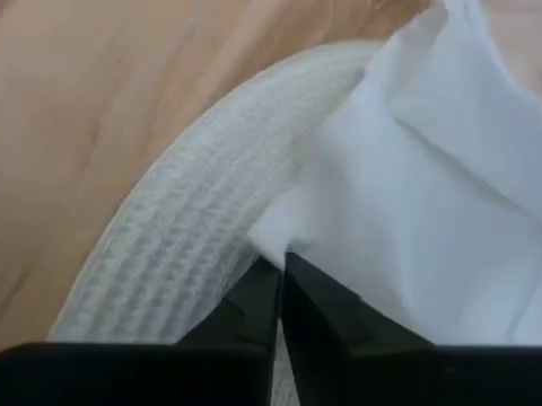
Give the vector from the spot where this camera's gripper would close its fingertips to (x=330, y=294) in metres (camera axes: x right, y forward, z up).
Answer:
(0.011, -0.033, 0.000)

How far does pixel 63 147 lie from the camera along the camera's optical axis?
0.079 meters

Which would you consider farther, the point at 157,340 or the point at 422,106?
the point at 422,106

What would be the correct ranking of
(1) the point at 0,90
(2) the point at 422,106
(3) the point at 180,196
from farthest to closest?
(2) the point at 422,106, (3) the point at 180,196, (1) the point at 0,90

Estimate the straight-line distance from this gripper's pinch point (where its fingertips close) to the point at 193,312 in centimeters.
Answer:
2.8

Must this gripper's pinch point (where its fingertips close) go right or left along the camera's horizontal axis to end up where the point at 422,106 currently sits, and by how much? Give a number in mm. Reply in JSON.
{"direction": "right", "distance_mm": 58}

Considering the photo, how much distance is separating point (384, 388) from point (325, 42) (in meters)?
0.121

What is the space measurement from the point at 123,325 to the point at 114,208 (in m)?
0.028

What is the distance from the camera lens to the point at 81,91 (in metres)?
0.083

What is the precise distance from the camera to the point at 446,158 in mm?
156

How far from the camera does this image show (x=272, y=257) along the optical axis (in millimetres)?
101

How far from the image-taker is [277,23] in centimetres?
12.3

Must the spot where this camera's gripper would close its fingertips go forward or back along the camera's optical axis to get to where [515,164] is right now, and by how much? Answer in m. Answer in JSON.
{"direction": "forward", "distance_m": 0.065}

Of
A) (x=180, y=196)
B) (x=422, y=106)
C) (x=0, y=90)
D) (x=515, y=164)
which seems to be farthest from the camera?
(x=515, y=164)

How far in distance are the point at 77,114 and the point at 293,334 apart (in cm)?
7.2

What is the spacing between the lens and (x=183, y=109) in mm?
100

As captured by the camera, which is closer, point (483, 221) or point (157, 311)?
point (157, 311)

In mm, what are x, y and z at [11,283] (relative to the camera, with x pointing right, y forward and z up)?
(-55, 72, -17)

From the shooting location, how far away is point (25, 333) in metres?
0.072

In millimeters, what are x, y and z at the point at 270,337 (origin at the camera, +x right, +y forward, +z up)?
(0, 60, -22)

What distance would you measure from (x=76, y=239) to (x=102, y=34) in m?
0.051

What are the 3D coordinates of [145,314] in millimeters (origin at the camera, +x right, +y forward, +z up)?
(-31, 88, -27)

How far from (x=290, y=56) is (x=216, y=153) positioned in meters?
0.047

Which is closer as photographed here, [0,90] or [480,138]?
[0,90]

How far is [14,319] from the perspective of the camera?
0.235 ft

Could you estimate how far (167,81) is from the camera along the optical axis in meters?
0.098

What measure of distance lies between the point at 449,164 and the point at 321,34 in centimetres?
7.5
